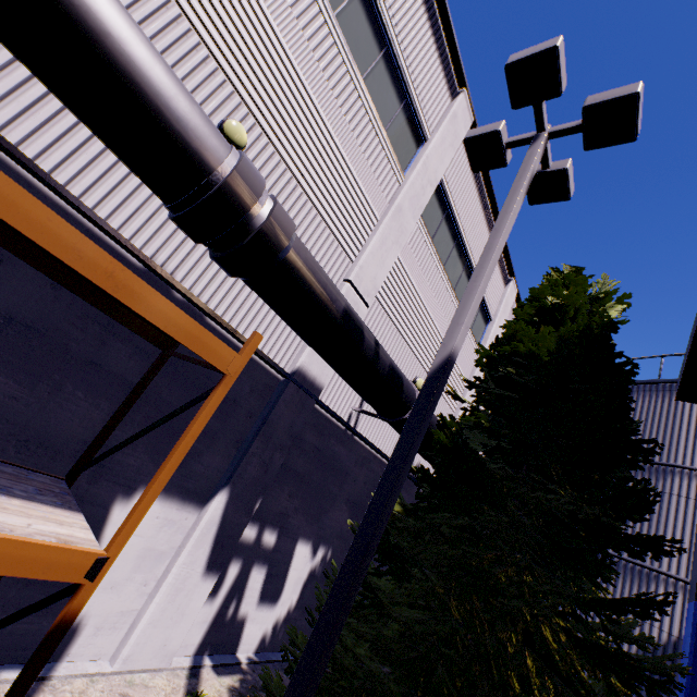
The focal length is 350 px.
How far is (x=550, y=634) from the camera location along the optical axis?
4.14 meters

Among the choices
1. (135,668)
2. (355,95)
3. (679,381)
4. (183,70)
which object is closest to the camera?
(183,70)

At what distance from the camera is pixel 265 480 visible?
667 centimetres

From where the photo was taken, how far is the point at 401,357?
10.0m

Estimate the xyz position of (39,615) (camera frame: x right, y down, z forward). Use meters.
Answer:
(-3.98, 3.45, 4.50)

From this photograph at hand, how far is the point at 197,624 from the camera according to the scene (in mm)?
6246

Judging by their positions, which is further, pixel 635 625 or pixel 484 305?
pixel 484 305

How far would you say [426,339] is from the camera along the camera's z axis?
35.9 ft

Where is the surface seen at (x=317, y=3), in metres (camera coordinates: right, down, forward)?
(-0.56, -6.25, 6.32)

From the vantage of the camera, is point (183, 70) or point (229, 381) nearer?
point (229, 381)

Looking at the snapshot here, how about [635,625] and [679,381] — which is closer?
[635,625]

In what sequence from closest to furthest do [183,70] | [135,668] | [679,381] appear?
1. [183,70]
2. [135,668]
3. [679,381]

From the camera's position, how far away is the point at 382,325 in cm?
913

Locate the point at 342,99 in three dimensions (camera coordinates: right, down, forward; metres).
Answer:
(-0.12, -5.04, 7.06)

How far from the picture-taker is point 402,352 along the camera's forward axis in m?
10.0

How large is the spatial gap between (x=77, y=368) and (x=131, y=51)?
3.53 metres

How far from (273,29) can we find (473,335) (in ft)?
36.2

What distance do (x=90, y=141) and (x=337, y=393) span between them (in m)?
6.04

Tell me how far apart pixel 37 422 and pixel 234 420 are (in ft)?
8.81

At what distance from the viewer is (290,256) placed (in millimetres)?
4695

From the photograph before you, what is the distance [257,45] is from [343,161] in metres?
2.39

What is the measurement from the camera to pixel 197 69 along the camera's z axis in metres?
4.99

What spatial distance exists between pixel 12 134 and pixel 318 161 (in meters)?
4.53
